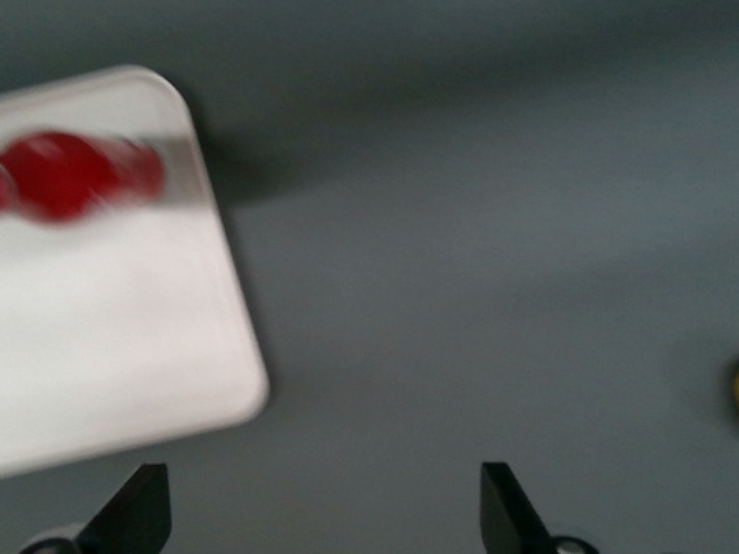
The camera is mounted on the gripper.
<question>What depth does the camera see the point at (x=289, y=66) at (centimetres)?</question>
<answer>36.6 cm</answer>
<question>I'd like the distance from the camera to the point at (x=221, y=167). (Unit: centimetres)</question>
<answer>37.7 cm</answer>
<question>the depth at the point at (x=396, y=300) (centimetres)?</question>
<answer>40.8 cm</answer>
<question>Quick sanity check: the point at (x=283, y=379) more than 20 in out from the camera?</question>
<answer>no</answer>
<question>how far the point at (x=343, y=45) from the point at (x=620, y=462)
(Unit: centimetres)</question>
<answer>40.4 cm</answer>
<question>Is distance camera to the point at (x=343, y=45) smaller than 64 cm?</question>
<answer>yes</answer>
